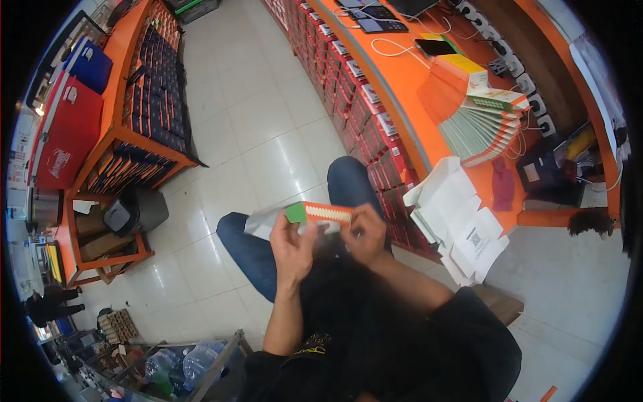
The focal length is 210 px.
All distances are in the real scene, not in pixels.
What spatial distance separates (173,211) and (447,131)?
5.332 feet

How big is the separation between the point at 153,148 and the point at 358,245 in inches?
45.80

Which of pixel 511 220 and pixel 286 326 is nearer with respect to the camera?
pixel 286 326

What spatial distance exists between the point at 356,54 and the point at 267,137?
0.897m

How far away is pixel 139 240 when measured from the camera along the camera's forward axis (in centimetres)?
107.4

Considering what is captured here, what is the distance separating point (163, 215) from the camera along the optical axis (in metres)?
1.220

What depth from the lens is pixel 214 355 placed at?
0.888 m

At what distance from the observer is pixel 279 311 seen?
12.81 inches

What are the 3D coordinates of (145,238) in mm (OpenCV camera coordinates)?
(-1390, 252, 1160)

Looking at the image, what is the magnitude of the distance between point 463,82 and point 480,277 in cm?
46.0

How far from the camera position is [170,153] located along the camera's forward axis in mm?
962

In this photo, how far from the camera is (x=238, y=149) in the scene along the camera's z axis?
1.241 meters

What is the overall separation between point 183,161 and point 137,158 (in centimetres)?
34.9

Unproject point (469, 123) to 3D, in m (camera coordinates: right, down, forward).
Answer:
(0.319, -0.179, 0.333)

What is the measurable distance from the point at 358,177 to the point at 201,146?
1.197m

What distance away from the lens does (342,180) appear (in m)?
0.589

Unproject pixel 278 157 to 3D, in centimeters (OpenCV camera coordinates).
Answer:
(-27.9, -31.8, 128.5)

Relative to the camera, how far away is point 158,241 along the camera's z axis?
1199 mm

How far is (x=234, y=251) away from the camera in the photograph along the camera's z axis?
0.563 meters
